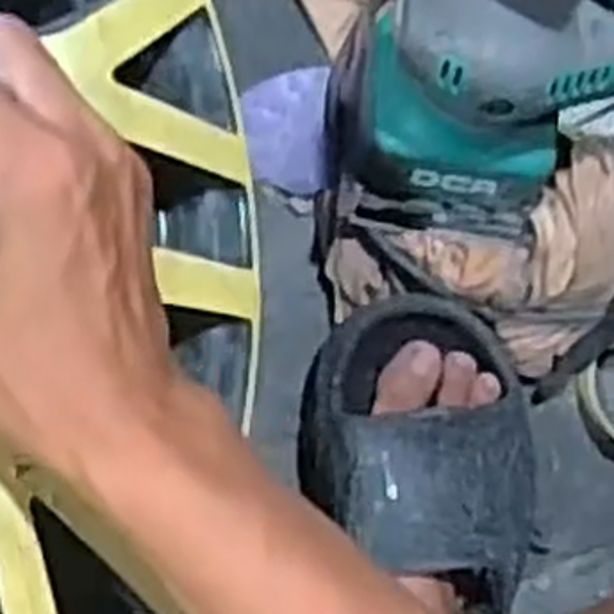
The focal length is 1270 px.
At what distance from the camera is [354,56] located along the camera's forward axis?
2.201 feet

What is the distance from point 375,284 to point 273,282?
0.063m

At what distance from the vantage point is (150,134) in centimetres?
51.1

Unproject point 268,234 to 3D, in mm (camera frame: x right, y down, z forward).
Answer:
(-21, -40, 696)

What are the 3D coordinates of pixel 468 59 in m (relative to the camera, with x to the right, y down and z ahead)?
(0.071, -0.109, 0.554)

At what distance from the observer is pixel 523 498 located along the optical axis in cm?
65.9

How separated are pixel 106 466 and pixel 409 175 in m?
0.307

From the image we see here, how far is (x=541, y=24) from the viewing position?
1.842ft

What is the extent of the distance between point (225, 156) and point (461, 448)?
0.672 ft

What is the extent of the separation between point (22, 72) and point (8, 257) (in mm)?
62

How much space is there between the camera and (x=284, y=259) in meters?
0.696

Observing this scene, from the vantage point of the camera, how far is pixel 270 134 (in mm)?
683

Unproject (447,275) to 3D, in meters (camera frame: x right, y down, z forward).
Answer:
(0.072, -0.016, 0.651)

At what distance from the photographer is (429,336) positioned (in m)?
0.664

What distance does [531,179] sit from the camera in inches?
24.60

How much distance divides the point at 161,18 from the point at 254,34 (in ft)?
0.580

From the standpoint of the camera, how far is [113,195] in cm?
37.5
